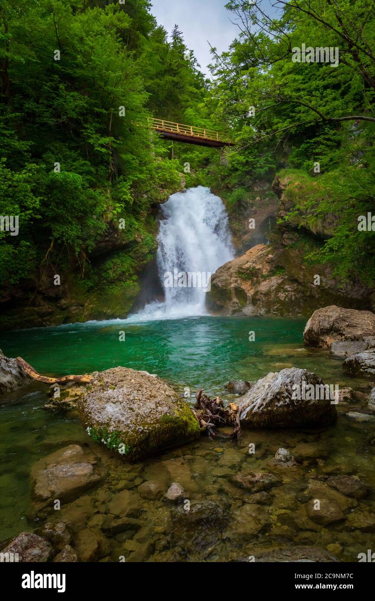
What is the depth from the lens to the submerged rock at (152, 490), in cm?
310.0
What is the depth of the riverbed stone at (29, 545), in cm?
228.3
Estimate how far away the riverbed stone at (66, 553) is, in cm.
226.6
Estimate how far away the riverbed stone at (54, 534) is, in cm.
252.1
